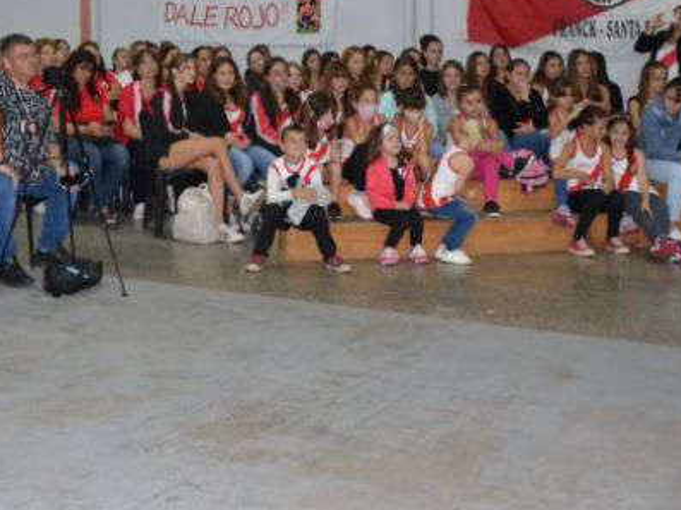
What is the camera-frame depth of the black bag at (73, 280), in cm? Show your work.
Edges: (42, 281), (104, 272)
Real span parallel to the image plane ≈ 30.6 cm
Span in pixels = √((104 - 42)² + (281 - 272)²) = 63 px
Focal length ≈ 1250 px
Depth = focal length × real span / span in pixels = 1250 × 30.6 / 63 = 607.1 cm
